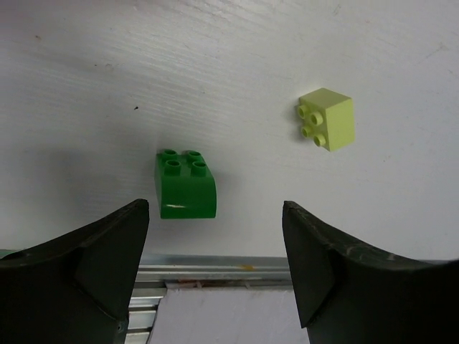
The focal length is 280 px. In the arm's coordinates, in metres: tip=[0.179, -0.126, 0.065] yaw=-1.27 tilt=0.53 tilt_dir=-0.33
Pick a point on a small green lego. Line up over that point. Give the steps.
Small green lego: pixel (325, 110)
Where the gripper would land: (207, 194)
Offset right in the image ~ 0.078 m
Offset up in the image ~ 0.040 m
Image right, in the arm's axes = (cos(yaw), sin(yaw)) = (cos(-1.27), sin(-1.27)) = (0.296, -0.955)
Image up, in the arm's axes = (-sin(yaw), cos(yaw)) = (0.955, 0.296)
Move = offset right * image right + offset up * image up = 0.078 * (0.296, -0.955) + 0.040 * (0.955, 0.296) = (0.061, -0.063) m
Goal = tip + move = (0.179, -0.126) + (0.061, -0.063) = (0.240, -0.189) m
Distance to move = sqrt(0.061**2 + (-0.063)**2) = 0.088 m
Lined up before moving (within 0.02 m)? 0.088 >= 0.02, so no
